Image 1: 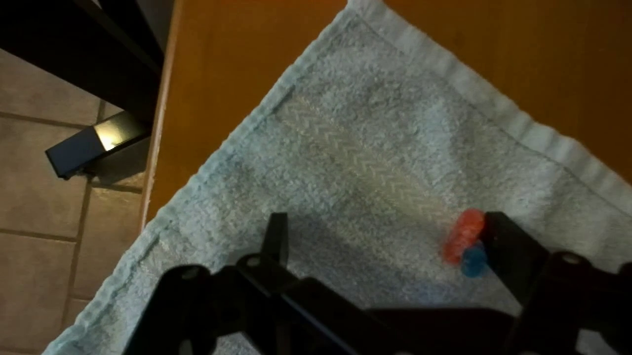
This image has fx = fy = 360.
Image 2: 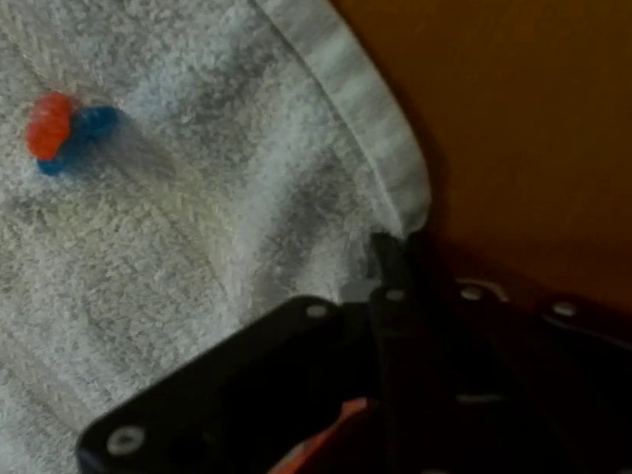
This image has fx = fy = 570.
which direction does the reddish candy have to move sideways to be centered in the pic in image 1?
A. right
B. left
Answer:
B
